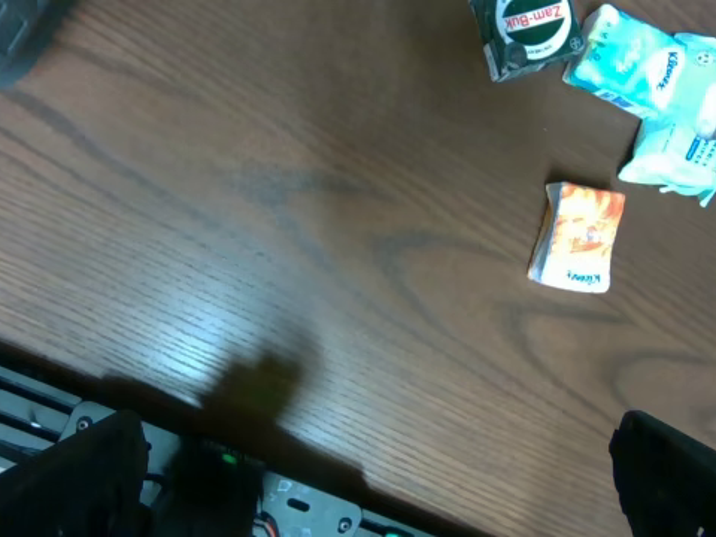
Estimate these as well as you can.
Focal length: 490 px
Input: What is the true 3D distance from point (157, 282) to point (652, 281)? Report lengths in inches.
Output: 14.6 inches
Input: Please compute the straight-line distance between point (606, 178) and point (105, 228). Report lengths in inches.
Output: 14.3 inches
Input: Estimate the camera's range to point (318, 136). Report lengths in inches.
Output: 13.3 inches
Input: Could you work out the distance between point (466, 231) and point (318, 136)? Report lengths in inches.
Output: 5.0 inches
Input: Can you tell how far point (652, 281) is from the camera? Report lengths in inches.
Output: 14.7 inches
